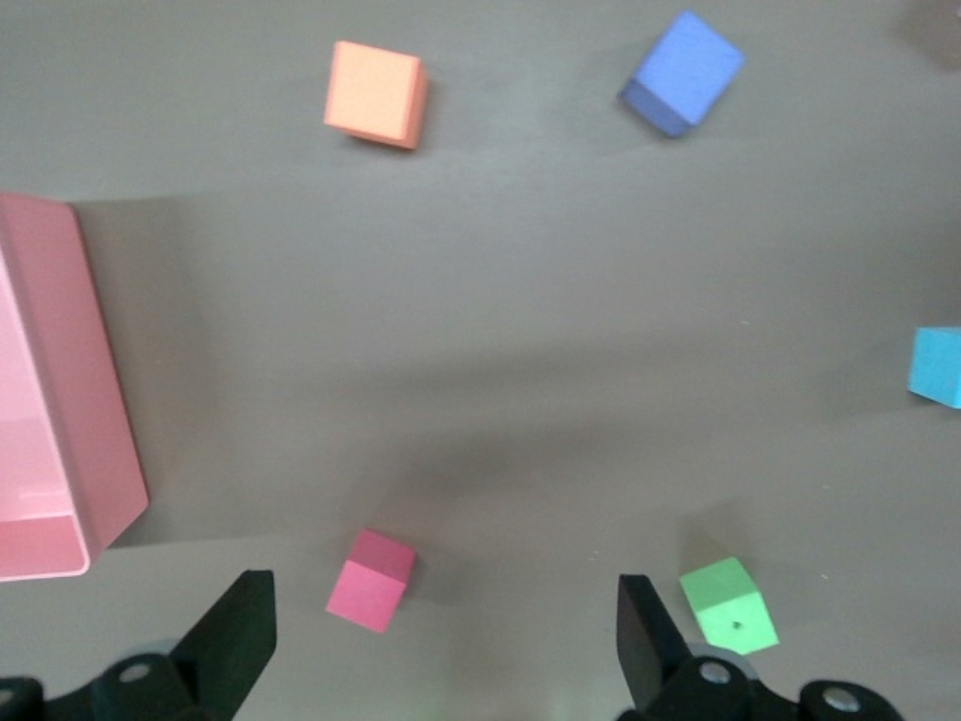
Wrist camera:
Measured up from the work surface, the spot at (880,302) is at 0.0 inches.
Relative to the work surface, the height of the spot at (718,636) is 2.2 inches.
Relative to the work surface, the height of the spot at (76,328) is 1.7 inches.
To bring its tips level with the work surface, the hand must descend 15.0 inches.
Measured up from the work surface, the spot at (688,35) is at 2.4 inches.
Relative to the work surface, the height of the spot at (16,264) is 3.6 inches.
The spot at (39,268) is 2.7 inches above the work surface.
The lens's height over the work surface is 20.8 inches.
